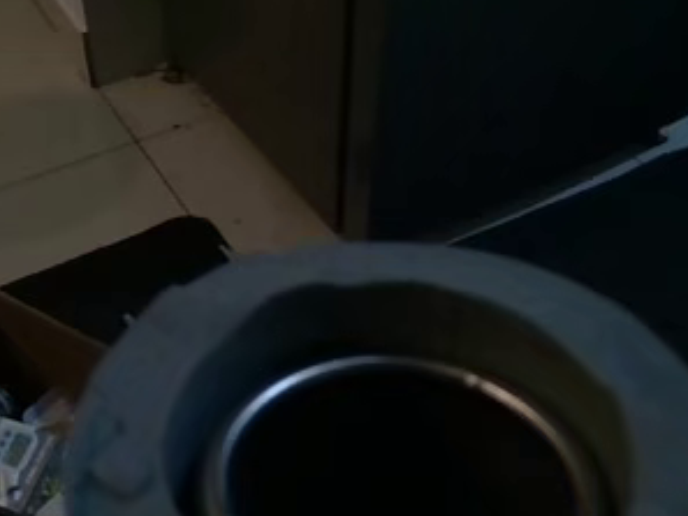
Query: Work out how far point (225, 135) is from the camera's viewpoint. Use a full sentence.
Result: Looking through the camera, point (225, 135) is about 119.0cm away.
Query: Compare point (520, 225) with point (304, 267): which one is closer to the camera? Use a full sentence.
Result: Of point (520, 225) and point (304, 267), the one in front from the camera's view is point (304, 267).
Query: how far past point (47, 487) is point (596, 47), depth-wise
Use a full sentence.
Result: The camera's distance to point (596, 47) is greater than its distance to point (47, 487) by 35.5cm.
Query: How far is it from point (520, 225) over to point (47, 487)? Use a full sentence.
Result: The straight-line distance between point (520, 225) and point (47, 487) is 62.9cm.
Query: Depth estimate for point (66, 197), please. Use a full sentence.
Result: The estimated depth of point (66, 197) from the camera is 110.2cm.
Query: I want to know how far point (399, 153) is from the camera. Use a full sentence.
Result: Measured from the camera, point (399, 153) is 96.4cm away.
